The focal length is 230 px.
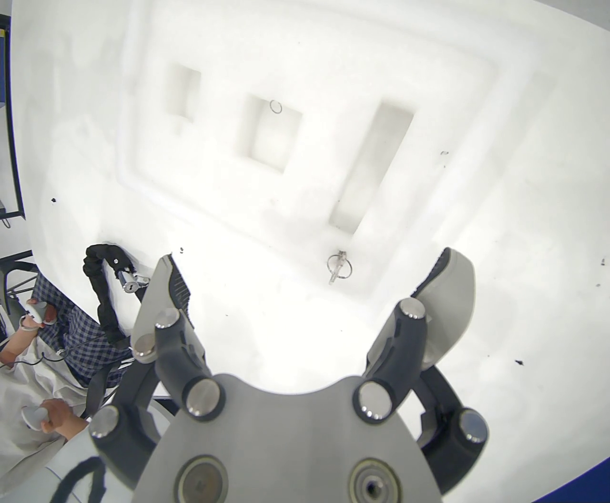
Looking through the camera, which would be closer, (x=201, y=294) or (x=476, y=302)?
(x=476, y=302)

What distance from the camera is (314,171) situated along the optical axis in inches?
6.98

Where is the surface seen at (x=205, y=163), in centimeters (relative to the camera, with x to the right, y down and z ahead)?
(-8.8, -7.3, 21.1)

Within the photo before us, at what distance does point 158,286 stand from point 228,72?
174mm

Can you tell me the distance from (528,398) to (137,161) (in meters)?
0.458

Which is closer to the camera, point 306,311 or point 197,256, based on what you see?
point 306,311

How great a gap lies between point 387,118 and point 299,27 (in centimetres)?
8.8

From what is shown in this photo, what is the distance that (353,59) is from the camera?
0.144 metres

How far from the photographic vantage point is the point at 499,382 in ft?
0.647

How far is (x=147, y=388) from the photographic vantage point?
0.250 feet

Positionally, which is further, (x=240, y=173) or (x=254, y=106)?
(x=240, y=173)

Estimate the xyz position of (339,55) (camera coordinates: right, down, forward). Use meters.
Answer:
(0.026, -0.124, 0.146)

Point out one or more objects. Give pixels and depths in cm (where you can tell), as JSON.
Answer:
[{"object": "small wire ring", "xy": [276, 105]}, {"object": "key", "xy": [338, 266], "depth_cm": 19.1}]

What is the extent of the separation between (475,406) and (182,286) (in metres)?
0.296

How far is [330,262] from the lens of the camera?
19.4 centimetres

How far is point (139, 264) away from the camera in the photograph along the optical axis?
344 mm

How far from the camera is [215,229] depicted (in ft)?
0.743

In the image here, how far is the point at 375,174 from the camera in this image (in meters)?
0.161
